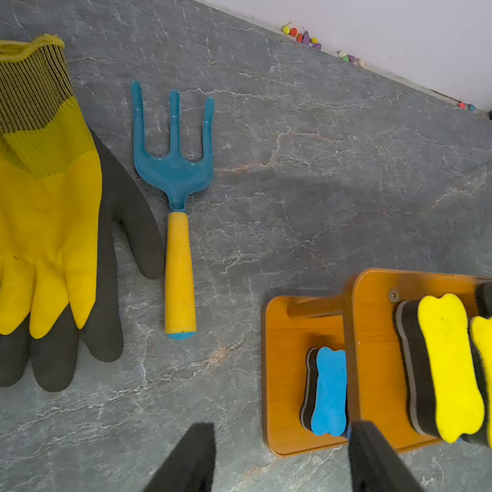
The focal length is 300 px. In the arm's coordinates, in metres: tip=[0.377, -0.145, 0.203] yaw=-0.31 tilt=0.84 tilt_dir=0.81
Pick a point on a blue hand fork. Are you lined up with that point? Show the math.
Blue hand fork: at (176, 186)
Spot straight below the gripper: (183, 387)
Offset right in the picture ≈ -0.021 m
Offset up in the picture ≈ 0.161 m
Picture right, in the arm's axes = (cos(yaw), sin(yaw)) = (cos(-0.31), sin(-0.31)) = (0.952, -0.305)
Picture up, in the arm's axes = (-sin(yaw), cos(yaw)) = (0.305, 0.952)
Move = offset right × picture right + offset up × picture up = -0.021 × (0.952, -0.305) + 0.161 × (0.305, 0.952) = (0.029, 0.160) m
Target = tip + move = (0.377, -0.145) + (0.029, 0.160) = (0.406, 0.015) m
Distance to move = √(0.029² + 0.160²) = 0.163 m
Lined up (within 0.02 m)? 0.163 ≥ 0.02, so no
